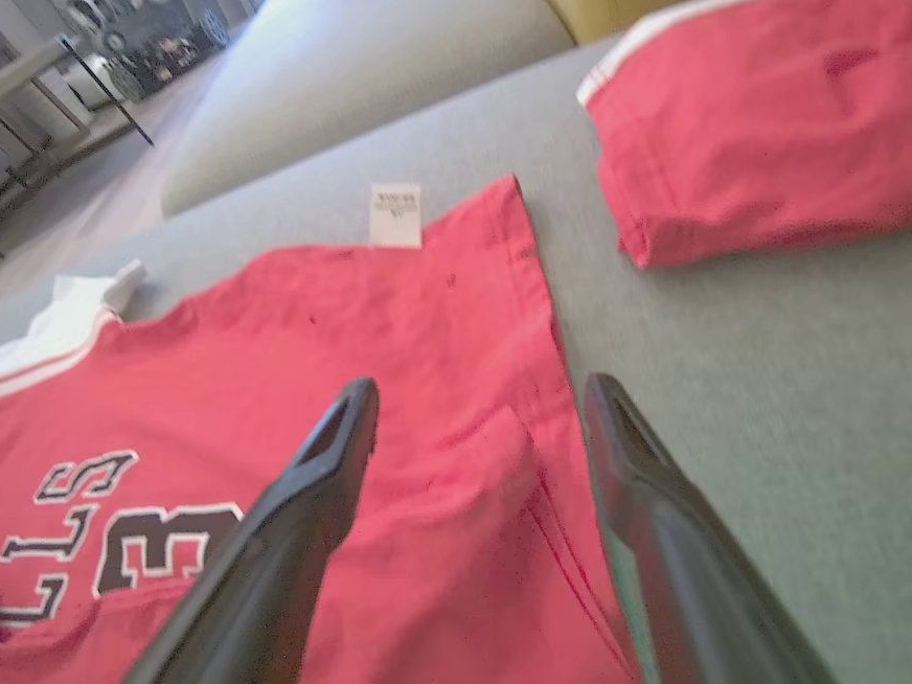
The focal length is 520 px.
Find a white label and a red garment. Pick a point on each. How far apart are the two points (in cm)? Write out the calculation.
White label: at (395, 198), depth ≈ 26.5 cm
Red garment: at (828, 109), depth ≈ 17.5 cm
Difference across the image ≈ 16.3 cm
Depth difference = 26.5 - 17.5 = 9.0 cm
Total distance = √(difference across the image² + depth difference²) = √(16.3² + 9.0²) = 18.6 cm
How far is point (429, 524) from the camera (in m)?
0.152
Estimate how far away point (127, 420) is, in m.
0.268
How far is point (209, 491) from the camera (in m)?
0.222
